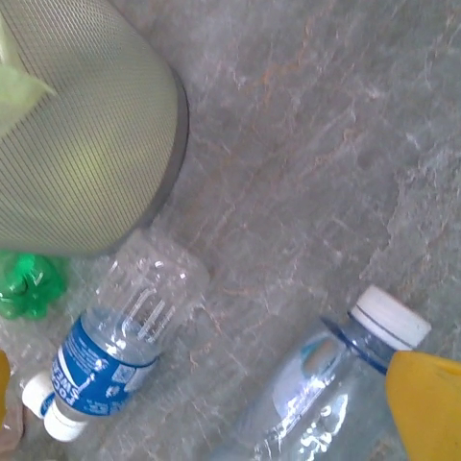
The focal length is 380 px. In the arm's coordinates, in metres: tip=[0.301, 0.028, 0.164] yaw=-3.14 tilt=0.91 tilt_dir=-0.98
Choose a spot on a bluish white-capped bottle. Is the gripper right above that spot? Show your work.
Bluish white-capped bottle: at (328, 384)
Spot straight below the gripper: (352, 345)
Offset right in the image ≈ -0.015 m
Offset up in the image ≈ -0.022 m
Image right, in the arm's axes = (cos(yaw), sin(yaw)) = (cos(-3.14), sin(-3.14)) = (-1.000, -0.002)
Image up, in the arm's axes = (-sin(yaw), cos(yaw)) = (0.002, -1.000)
Move = offset right × image right + offset up × image up = -0.015 × (-1.000, -0.002) + (-0.022) × (0.002, -1.000) = (0.015, 0.022) m
Target = tip + move = (0.301, 0.028) + (0.015, 0.022) = (0.316, 0.050) m
Length of the move = √(0.015² + 0.022²) = 0.027 m
Lined up (within 0.02 m)? 0.027 ≥ 0.02, so no
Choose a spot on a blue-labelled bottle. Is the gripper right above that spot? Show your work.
Blue-labelled bottle: at (117, 341)
Spot straight below the gripper: (352, 345)
Offset right in the image ≈ -0.127 m
Offset up in the image ≈ 0.001 m
Image right, in the arm's axes = (cos(yaw), sin(yaw)) = (cos(-3.14), sin(-3.14)) = (-1.000, -0.002)
Image up, in the arm's axes = (-sin(yaw), cos(yaw)) = (0.002, -1.000)
Move = offset right × image right + offset up × image up = -0.127 × (-1.000, -0.002) + 0.001 × (0.002, -1.000) = (0.127, -0.001) m
Target = tip + move = (0.301, 0.028) + (0.127, -0.001) = (0.428, 0.027) m
Length of the move = √(0.127² + (-0.001)²) = 0.127 m
Lined up (within 0.02 m)? 0.127 ≥ 0.02, so no
